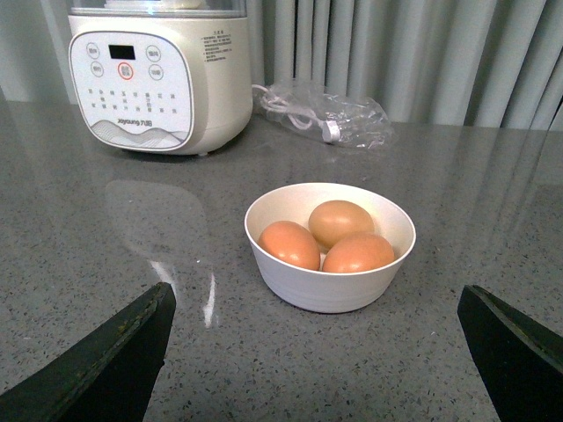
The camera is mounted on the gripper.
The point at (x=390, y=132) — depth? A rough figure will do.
0.52 m
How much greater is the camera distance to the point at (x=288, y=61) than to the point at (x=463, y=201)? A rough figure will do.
0.23 m
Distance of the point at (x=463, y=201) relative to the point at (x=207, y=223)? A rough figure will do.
0.28 m
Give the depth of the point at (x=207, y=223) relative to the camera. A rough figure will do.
0.33 m
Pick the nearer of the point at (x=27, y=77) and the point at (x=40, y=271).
the point at (x=40, y=271)
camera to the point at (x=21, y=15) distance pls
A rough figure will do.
0.65 m
